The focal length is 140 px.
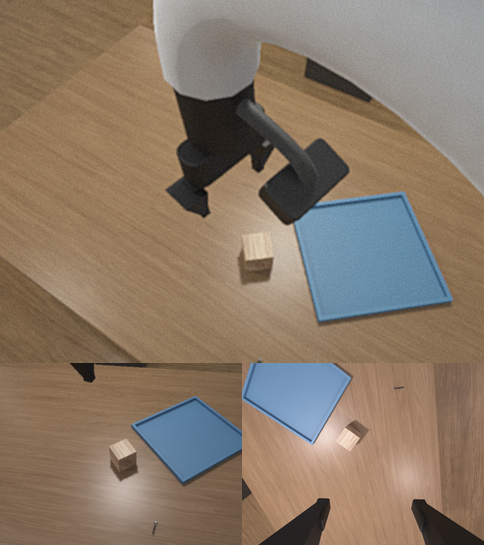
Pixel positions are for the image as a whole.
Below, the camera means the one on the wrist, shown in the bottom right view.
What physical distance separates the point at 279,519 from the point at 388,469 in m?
0.475

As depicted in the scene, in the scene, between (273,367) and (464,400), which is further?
(464,400)

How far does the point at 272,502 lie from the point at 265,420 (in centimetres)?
30.7

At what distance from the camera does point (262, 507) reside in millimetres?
526

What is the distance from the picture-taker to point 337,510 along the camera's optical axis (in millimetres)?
506

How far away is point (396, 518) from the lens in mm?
500

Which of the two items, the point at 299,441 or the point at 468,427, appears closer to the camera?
the point at 299,441

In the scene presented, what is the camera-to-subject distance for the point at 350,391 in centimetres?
35.6

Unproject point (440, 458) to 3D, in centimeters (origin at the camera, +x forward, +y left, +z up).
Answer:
(107.0, -60.8, -3.7)

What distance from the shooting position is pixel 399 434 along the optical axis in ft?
1.272

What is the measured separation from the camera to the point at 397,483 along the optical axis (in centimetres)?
44.7

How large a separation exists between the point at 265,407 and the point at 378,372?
0.321m

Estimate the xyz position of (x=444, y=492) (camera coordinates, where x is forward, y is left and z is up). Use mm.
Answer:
(1180, -706, -334)

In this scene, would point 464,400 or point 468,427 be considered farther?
point 468,427

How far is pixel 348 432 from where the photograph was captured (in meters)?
0.348

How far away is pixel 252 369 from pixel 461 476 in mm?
1384

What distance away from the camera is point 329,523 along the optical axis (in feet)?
1.749
